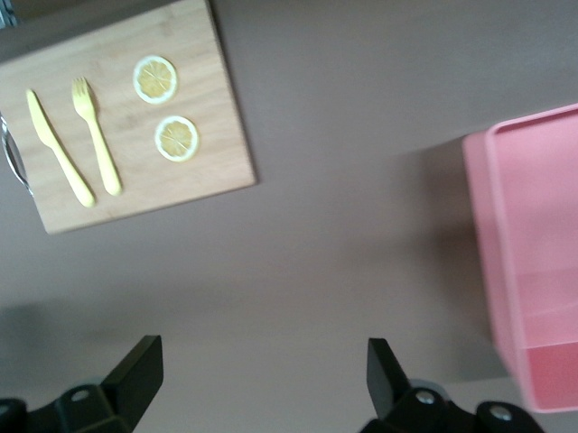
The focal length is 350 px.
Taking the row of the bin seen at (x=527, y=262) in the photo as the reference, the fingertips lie below it.
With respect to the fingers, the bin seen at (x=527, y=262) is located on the right.
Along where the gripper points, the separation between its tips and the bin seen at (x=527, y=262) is 279 millimetres.
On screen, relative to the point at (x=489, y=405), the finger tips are higher.
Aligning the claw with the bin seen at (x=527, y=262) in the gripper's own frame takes 319 millimetres right and 30 millimetres down.
